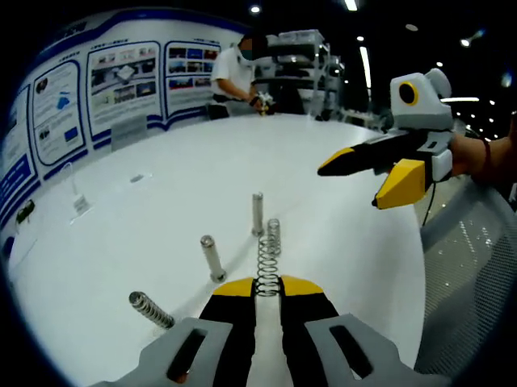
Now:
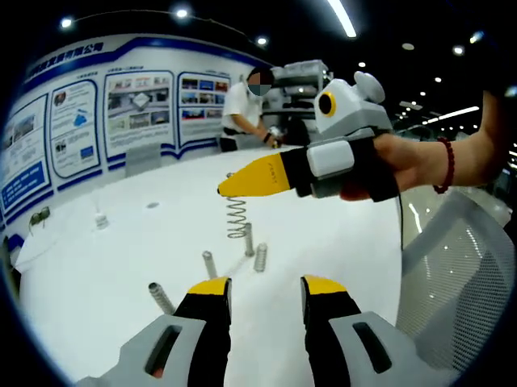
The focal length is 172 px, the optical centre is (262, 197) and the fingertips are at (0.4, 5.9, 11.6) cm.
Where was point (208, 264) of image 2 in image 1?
[208, 252]
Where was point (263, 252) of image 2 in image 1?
[275, 230]
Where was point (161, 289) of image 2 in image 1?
[148, 299]
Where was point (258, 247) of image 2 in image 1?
[268, 223]
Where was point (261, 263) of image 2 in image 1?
[273, 243]
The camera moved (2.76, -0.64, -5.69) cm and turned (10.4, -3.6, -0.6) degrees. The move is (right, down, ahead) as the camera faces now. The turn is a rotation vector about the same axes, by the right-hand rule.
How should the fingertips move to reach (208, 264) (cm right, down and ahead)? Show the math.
In image 1: (208, 252)
Lens distortion: too large to triangulate
Depth ≈ 18.7 cm
Right of the camera ≈ -6.5 cm
Down from the camera ≈ 8.0 cm
From the fingertips = (right, down, depth) − fingertips = (-6.5, 8.0, 18.7) − (0.4, 5.9, 11.6) = (-6.9, 2.1, 7.1) cm
Would the fingertips close on that exact spot? no
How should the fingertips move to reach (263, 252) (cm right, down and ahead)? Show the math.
In image 1: (275, 230)
Lens distortion: small
Without the rotation = (275, 230) rotated by (-10.4, 3.6, 0.6) degrees = (286, 264)
Disparity in x = 286 − 263 = 23 px
Pixels from centre = 286 − 262 = 24 px
Depth = (focal length × move right − pixels from centre × move ahead) / disparity = (172 × 2.76 − 24 × (-5.69)) / 23 = (474.72 − (-136.56)) / 23 = 611.28 / 23 = 26.6 cm
Right of the camera ≈ 0.2 cm
Down from the camera ≈ 8.9 cm
From the fingertips = (right, down, depth) − fingertips = (0.2, 8.9, 26.6) − (0.4, 5.9, 11.6) = (-0.2, 3.0, 15.0) cm
Would the fingertips close on that exact spot? no
